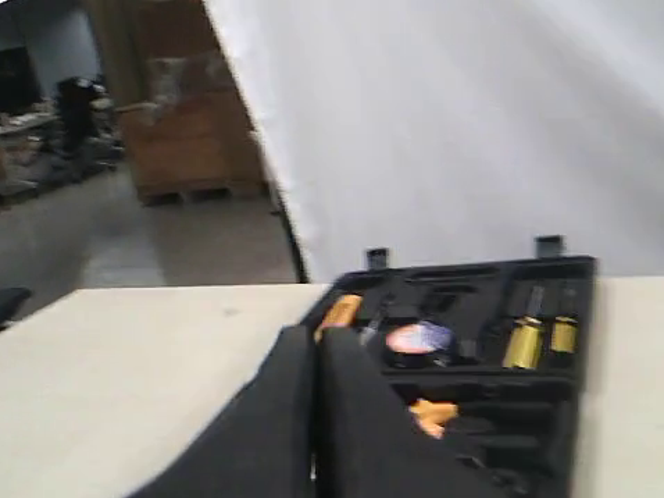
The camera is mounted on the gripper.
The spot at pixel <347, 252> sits 5 ft from the camera.
